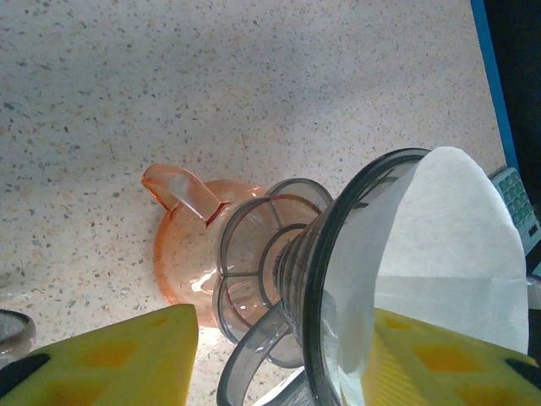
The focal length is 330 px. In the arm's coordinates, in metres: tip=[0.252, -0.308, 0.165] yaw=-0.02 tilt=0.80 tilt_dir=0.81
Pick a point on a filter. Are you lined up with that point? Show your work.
Filter: at (448, 229)
Spot straight below the gripper: (146, 269)
Offset right in the picture ≈ 0.078 m
Offset up in the picture ≈ 0.027 m
Picture right, in the arm's axes = (cos(yaw), sin(yaw)) = (cos(-0.02), sin(-0.02)) = (1.000, -0.020)
Picture up, in the arm's axes = (-sin(yaw), cos(yaw)) = (0.020, 1.000)
Move = offset right · picture right + offset up · picture up = 0.078 · (1.000, -0.020) + 0.027 · (0.020, 1.000) = (0.079, 0.025) m
New position = tip + move = (0.252, -0.308) + (0.079, 0.025) = (0.331, -0.283) m
Distance to move = √(0.079² + 0.025²) = 0.083 m
Lined up (within 0.02 m)? 0.083 ≥ 0.02, so no
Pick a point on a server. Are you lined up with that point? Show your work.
Server: at (182, 255)
Spot straight below the gripper: (146, 269)
Offset right in the picture ≈ 0.024 m
Offset up in the picture ≈ 0.009 m
Picture right, in the arm's axes = (cos(yaw), sin(yaw)) = (cos(-0.02), sin(-0.02)) = (1.000, -0.020)
Picture up, in the arm's axes = (-sin(yaw), cos(yaw)) = (0.020, 1.000)
Move = offset right · picture right + offset up · picture up = 0.024 · (1.000, -0.020) + 0.009 · (0.020, 1.000) = (0.024, 0.009) m
New position = tip + move = (0.252, -0.308) + (0.024, 0.009) = (0.276, -0.299) m
Distance to move = √(0.024² + 0.009²) = 0.026 m
Lined up (within 0.02 m)? 0.026 ≥ 0.02, so no
